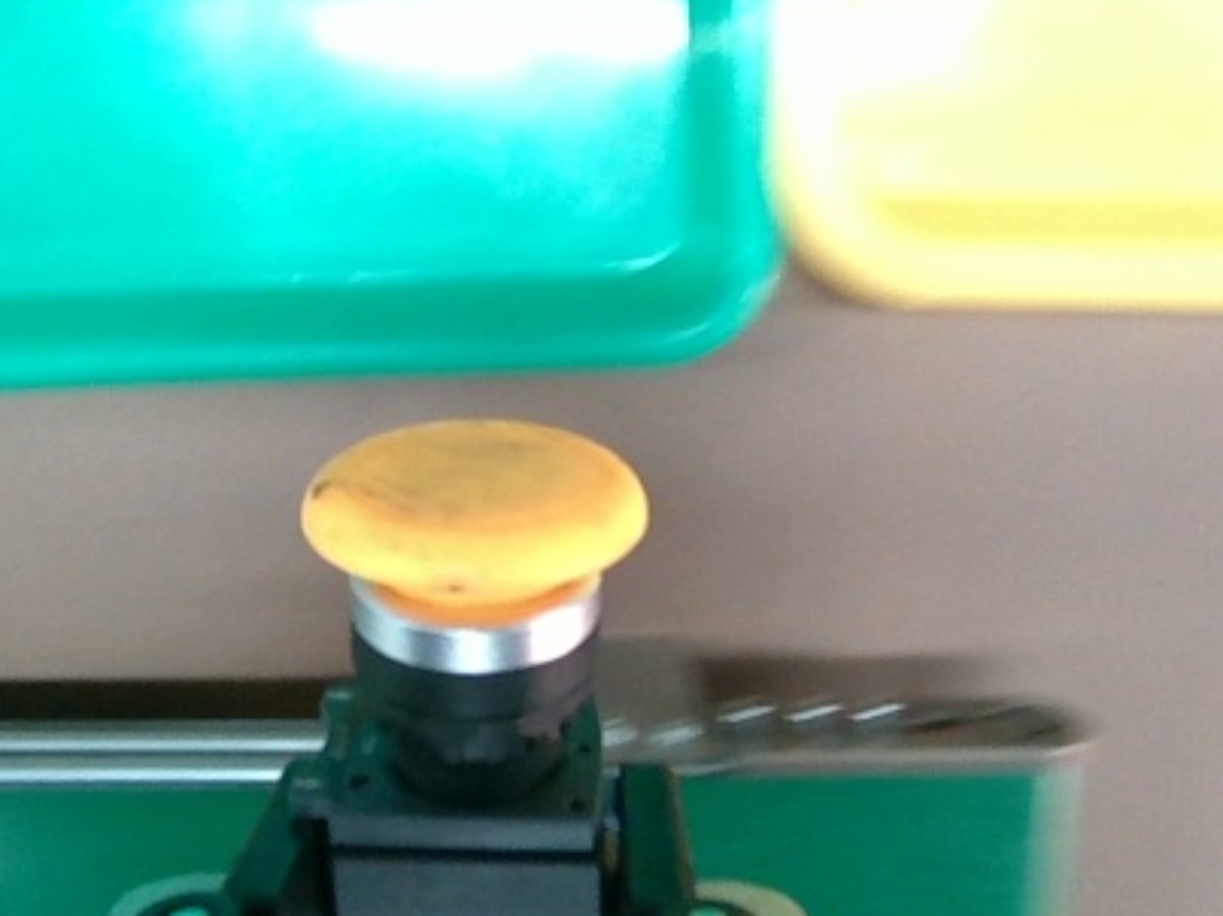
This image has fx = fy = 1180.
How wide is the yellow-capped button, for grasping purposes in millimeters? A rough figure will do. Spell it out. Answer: thirty-nine millimetres
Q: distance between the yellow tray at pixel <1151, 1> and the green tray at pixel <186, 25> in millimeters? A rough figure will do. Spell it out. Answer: two hundred thirty-seven millimetres
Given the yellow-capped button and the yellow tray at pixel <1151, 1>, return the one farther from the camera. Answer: the yellow tray
